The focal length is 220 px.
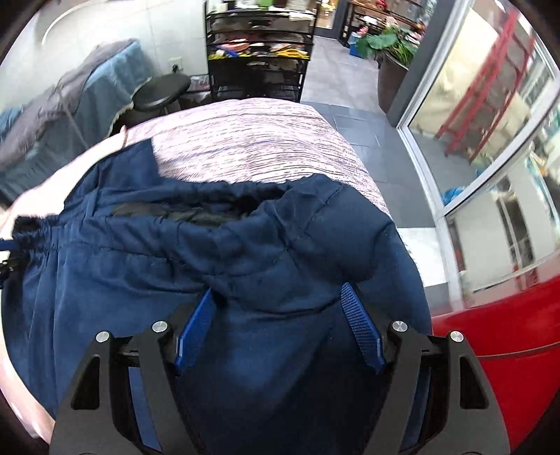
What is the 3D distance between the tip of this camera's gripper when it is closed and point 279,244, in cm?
2.7

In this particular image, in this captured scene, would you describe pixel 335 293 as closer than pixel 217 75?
Yes

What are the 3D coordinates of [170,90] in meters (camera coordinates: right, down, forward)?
(-0.516, -0.656, 0.775)

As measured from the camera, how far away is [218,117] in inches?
9.98

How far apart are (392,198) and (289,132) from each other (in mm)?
1151

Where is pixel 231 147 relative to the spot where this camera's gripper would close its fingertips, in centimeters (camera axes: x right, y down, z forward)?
(-5.3, -12.4, 8.9)

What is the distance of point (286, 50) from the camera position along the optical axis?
488 mm

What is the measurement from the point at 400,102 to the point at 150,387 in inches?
76.63

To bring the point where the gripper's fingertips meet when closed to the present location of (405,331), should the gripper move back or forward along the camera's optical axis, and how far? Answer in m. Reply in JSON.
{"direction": "back", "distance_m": 0.064}

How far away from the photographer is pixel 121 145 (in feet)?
0.883

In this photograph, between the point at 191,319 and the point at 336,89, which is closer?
the point at 191,319

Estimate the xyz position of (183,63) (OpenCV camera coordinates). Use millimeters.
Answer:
(-609, -1049, 966)

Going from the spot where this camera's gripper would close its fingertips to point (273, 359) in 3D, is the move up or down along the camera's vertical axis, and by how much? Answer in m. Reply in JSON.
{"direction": "down", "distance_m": 0.038}

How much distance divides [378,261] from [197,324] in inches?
3.90

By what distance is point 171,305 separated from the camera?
12.3 cm

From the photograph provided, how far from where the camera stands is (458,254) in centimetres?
98.4

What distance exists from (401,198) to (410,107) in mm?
813

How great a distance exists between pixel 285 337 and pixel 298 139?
0.694 feet

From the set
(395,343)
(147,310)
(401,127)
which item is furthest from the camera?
(401,127)

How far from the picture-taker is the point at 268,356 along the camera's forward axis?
107 millimetres

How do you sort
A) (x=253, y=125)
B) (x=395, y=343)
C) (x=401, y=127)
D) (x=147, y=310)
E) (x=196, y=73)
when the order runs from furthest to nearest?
(x=401, y=127), (x=196, y=73), (x=253, y=125), (x=147, y=310), (x=395, y=343)

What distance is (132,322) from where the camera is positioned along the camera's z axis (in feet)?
0.369

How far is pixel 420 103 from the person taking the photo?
3.914 ft

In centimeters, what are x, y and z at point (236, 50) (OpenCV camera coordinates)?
(-12.9, -53.9, 47.8)

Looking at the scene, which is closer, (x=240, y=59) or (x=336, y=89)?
(x=240, y=59)

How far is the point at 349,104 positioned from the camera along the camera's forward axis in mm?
1658

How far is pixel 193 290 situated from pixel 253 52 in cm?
67.3
